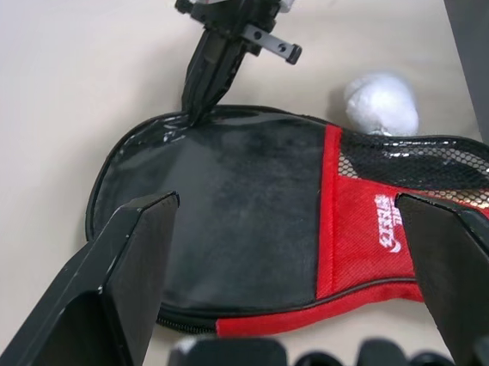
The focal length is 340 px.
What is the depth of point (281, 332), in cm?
17.8
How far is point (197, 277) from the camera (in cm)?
19.6
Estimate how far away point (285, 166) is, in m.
0.235
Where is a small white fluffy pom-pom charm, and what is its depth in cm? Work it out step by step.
Pixel: (379, 100)
Edge pixels: (346, 104), (415, 104)
Size in the image = 415 - 346 = 69 px
True size ~ 5.4 cm
Depth = focal length * true size / size in the image = 340 * 5.4 / 69 = 26.6 cm
